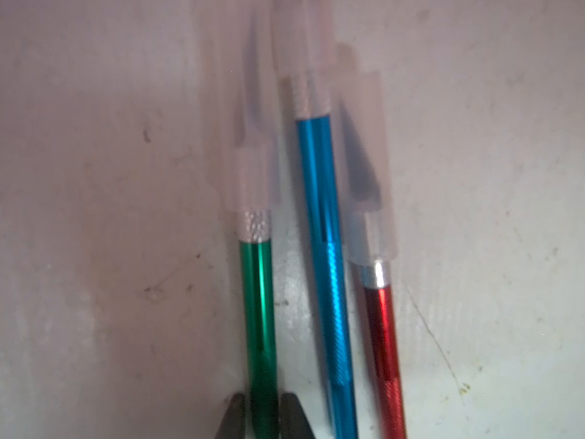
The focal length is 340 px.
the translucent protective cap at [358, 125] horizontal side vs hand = right
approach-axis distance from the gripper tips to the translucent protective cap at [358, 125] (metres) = 0.02
